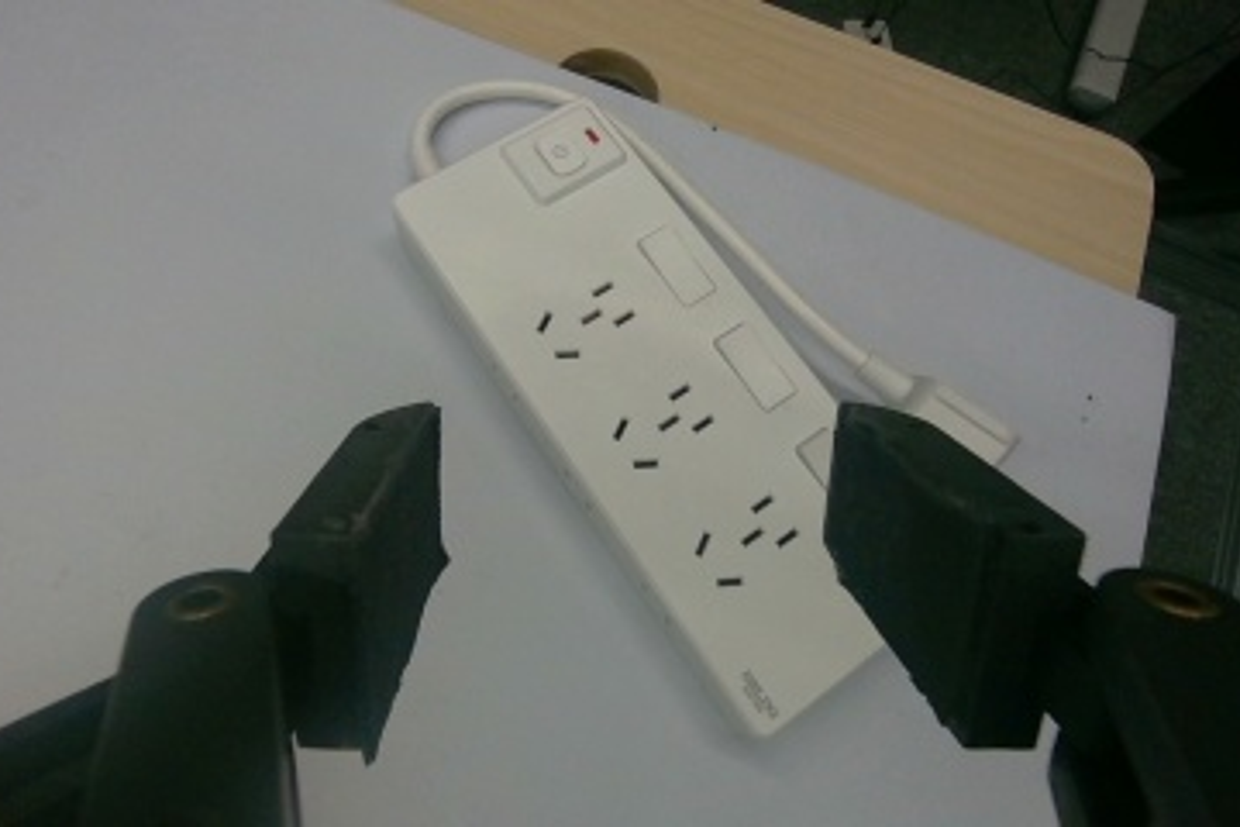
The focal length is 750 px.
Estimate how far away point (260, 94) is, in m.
0.298
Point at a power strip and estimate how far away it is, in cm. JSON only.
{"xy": [676, 404], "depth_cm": 24.2}
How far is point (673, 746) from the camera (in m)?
0.235
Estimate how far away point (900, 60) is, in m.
0.352
